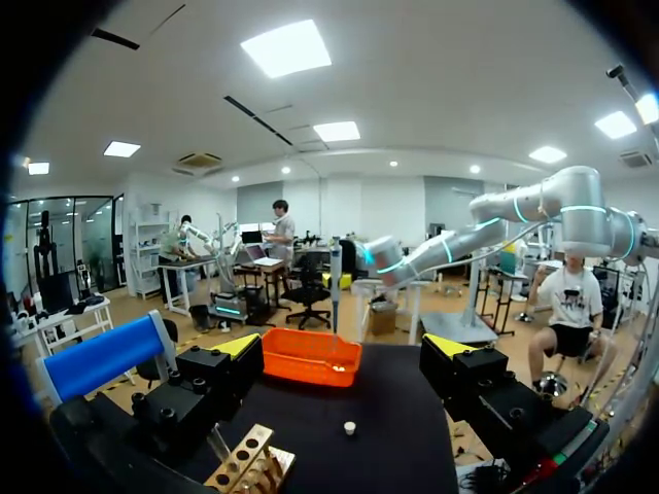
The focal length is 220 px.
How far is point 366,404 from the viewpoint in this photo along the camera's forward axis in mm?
432

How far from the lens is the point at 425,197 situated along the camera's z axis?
4964 mm

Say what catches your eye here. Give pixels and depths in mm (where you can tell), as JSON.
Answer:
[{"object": "stopper", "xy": [350, 426], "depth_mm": 341}, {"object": "tray", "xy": [310, 362], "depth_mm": 490}, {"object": "pipette", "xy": [335, 283], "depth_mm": 491}, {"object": "rack", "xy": [245, 459]}]

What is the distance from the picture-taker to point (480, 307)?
9.389 feet

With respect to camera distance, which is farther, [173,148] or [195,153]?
[195,153]

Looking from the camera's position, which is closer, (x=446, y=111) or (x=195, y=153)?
(x=446, y=111)

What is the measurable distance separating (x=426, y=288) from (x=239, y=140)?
434.2 cm

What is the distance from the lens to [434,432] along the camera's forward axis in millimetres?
314

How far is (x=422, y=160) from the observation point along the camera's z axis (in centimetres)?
378.1

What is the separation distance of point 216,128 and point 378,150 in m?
2.66

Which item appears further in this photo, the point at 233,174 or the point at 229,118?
the point at 233,174

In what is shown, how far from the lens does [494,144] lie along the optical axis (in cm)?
259.0

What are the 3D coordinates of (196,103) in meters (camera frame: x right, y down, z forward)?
(-1.544, -1.656, 1.520)

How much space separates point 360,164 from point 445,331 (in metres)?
3.60

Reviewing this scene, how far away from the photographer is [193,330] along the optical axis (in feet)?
7.04

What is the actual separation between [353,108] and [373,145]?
1359 mm

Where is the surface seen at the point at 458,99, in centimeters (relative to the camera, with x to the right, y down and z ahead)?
(131.3, -174.8, 167.4)

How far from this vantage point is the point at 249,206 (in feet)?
19.39
